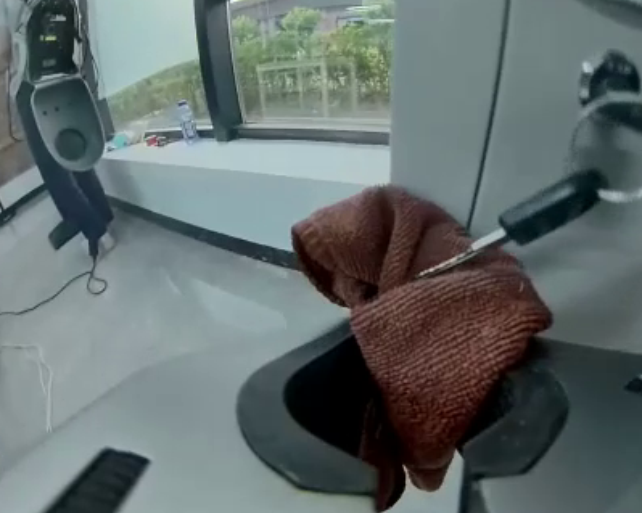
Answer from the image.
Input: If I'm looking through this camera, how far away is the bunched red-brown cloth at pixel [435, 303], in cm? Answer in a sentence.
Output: The camera is separated from the bunched red-brown cloth at pixel [435, 303] by 7cm.
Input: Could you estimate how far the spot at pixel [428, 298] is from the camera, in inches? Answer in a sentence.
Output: The distance between the lens and the spot at pixel [428, 298] is 3in.
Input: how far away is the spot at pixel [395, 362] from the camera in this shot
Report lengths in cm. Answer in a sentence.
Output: The z-distance from the camera to the spot at pixel [395, 362] is 8cm.
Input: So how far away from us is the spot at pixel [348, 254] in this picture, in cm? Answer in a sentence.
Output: The spot at pixel [348, 254] lies at roughly 10cm from the camera.
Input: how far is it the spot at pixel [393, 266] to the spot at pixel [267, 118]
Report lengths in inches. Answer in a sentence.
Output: The direct distance between the spot at pixel [393, 266] and the spot at pixel [267, 118] works out to 43in.
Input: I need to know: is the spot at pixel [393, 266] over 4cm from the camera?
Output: Yes
